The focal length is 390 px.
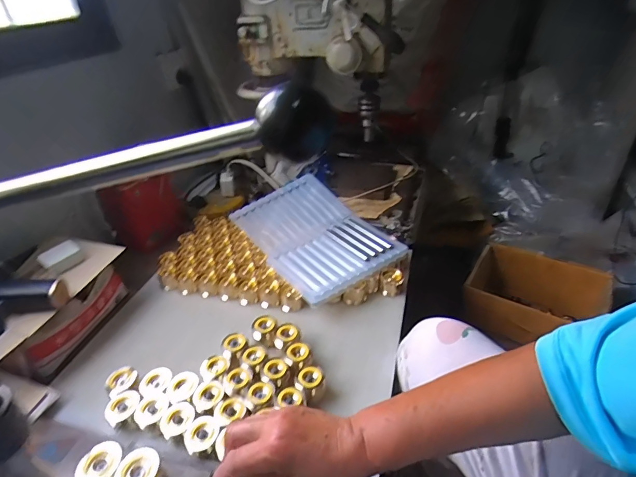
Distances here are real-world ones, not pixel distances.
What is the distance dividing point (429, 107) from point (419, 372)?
0.983m

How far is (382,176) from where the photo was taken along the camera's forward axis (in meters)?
1.080

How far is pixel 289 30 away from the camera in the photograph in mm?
801

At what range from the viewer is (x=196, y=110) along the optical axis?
106.6 cm

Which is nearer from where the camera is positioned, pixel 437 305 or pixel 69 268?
pixel 69 268

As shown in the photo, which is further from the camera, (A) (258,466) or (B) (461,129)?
(B) (461,129)

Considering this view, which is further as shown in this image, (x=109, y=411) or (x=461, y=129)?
(x=461, y=129)

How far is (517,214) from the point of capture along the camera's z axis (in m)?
1.134

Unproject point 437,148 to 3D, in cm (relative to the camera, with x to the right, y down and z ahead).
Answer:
(43.2, -32.5, 142.0)

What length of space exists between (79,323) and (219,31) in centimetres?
67.4

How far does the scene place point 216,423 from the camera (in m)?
0.492

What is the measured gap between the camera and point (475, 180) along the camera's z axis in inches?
45.57

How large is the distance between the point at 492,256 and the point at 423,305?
26.9cm

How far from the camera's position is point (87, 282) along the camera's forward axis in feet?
2.217

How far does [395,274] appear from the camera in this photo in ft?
2.345

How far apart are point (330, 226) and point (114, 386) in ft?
1.536

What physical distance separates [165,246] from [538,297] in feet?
3.307

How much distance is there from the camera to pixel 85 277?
2.223 ft

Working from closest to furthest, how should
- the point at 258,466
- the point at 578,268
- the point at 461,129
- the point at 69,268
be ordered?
the point at 258,466, the point at 69,268, the point at 578,268, the point at 461,129

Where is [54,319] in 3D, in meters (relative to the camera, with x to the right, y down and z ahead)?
(-0.396, 0.121, 0.592)

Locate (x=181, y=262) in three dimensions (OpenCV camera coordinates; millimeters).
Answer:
(-272, 47, 787)

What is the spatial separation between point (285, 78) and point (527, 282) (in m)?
0.852

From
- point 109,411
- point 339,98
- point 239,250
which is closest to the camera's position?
point 109,411
